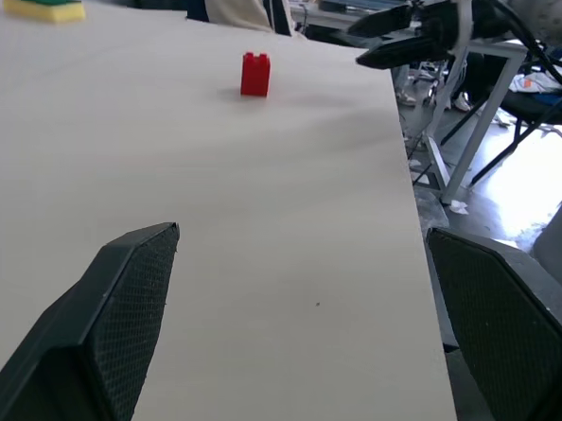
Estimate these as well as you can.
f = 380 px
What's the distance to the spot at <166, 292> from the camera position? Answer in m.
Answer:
Depth: 0.090 meters.
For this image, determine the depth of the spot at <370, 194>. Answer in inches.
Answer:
That's 10.7 inches.
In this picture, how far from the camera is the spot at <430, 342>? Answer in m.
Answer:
Maybe 0.173 meters.
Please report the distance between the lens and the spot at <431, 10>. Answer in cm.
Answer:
I'd estimate 35.8 centimeters.
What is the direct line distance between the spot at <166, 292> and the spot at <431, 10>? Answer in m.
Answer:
It comes to 0.383 meters.
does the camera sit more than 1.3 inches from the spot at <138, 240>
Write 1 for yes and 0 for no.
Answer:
1
